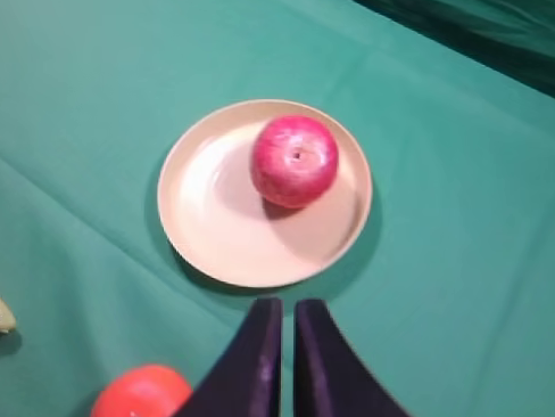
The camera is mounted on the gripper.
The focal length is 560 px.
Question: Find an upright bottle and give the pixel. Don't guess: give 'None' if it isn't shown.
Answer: None

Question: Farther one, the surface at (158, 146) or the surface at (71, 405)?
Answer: The surface at (158, 146).

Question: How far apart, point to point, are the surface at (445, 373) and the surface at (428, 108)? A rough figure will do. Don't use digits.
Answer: Two hundred forty-three millimetres.

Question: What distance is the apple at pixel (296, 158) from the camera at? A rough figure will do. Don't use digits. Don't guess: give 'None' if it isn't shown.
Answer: Four hundred forty-two millimetres.

